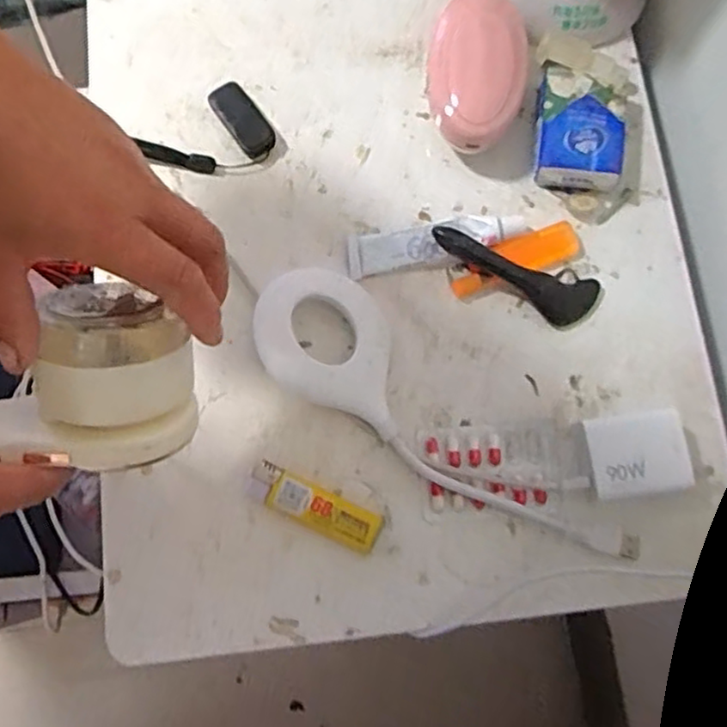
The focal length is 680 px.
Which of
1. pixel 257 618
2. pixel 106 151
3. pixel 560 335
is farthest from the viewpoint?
pixel 560 335

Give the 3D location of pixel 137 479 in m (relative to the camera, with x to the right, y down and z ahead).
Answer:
(-0.136, 0.070, 0.412)

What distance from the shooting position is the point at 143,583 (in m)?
0.40

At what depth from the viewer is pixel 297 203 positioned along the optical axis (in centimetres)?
45.3

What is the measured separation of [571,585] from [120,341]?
28.5 centimetres

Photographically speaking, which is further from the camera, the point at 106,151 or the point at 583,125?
the point at 583,125

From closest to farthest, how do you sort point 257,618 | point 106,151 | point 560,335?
point 106,151 → point 257,618 → point 560,335

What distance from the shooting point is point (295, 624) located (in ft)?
1.29

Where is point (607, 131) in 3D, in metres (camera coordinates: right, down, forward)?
(0.157, -0.148, 0.438)

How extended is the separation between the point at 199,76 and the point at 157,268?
0.27m

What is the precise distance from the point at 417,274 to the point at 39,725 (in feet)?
2.45

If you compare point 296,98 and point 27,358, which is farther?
point 296,98

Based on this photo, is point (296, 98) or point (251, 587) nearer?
point (251, 587)

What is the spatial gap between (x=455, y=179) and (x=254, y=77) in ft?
0.51

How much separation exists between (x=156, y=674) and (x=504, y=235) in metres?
0.70

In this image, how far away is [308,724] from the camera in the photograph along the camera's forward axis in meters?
0.81

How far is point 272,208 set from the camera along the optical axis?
451 mm

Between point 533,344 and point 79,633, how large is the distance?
2.242 feet

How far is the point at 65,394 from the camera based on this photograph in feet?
0.92

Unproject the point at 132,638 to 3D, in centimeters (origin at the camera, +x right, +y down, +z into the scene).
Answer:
(-13.2, 15.7, 39.2)

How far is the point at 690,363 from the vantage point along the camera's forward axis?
430 mm

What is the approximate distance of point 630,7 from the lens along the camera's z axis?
48.0 cm

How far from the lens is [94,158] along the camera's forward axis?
0.24 metres
